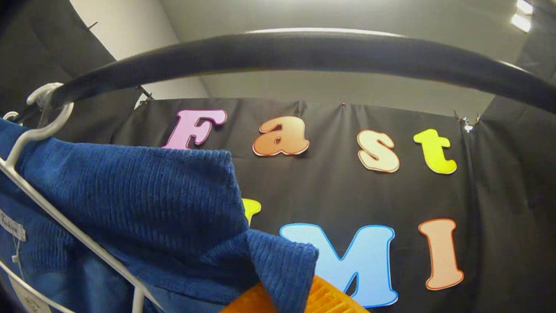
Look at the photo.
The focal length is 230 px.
From the camera's point of view, is the surface at (342, 97) or the surface at (395, 83) farther away? Answer: the surface at (342, 97)
Looking at this photo, is the surface at (318, 110) or the surface at (431, 184) farther from where the picture was taken? Answer: the surface at (318, 110)
what is distance between the surface at (335, 304) and the surface at (238, 28)
(in cm) No need to be exact. Answer: 219 cm
distance camera the surface at (335, 304)
(in cm) No need to be exact. Answer: 9 cm
How much distance separates the camera from the surface at (152, 42), in cm? No need to be exact. Answer: 144 cm
How far are the surface at (152, 42) and the surface at (318, 110) from each other, in cm? No need to be exact. Answer: 158 cm
